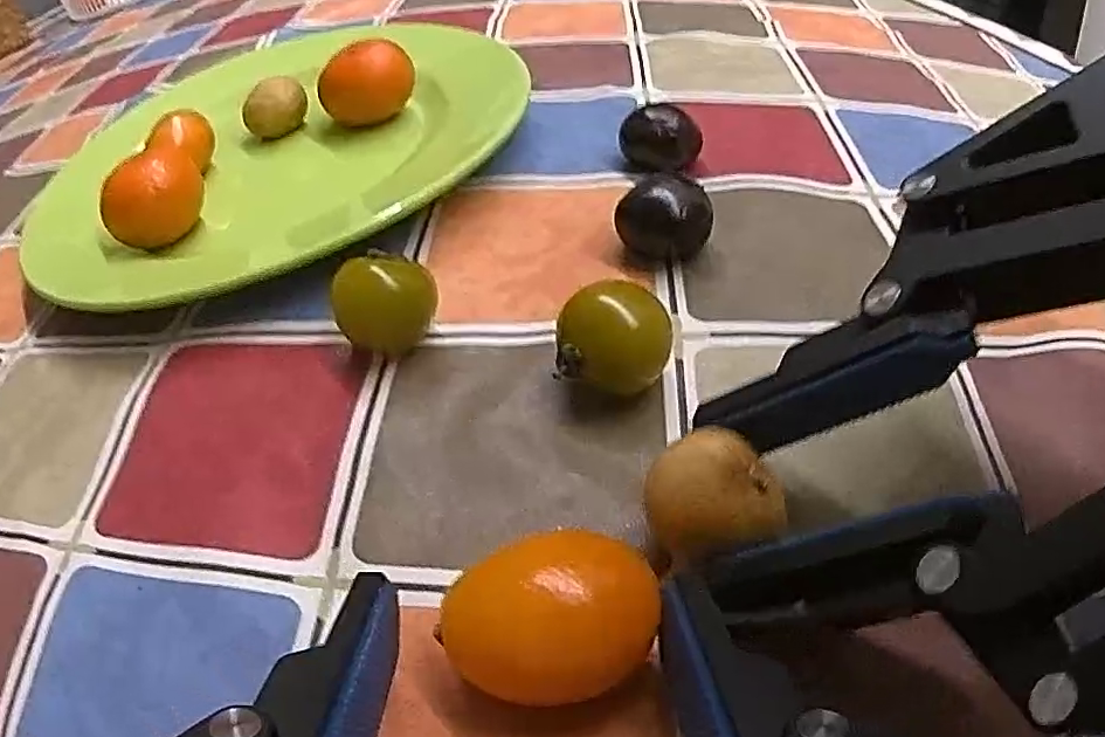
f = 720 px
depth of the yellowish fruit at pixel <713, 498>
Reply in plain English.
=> The distance between the lens and the yellowish fruit at pixel <713, 498> is 12.0 centimeters.
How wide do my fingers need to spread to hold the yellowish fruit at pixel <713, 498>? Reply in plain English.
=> Edge to edge, the yellowish fruit at pixel <713, 498> spans 2.4 centimeters.
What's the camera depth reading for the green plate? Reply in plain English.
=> The estimated depth of the green plate from the camera is 24.8 centimeters.
